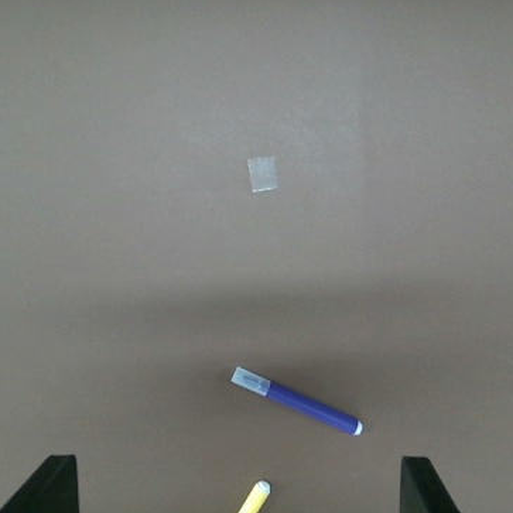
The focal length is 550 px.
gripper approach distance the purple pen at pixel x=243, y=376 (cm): 34.6
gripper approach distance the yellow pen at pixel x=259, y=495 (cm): 34.1
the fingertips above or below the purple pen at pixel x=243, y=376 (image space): below
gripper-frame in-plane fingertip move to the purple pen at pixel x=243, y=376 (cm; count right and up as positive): [-1.9, -7.6]
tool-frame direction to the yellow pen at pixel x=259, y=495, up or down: down
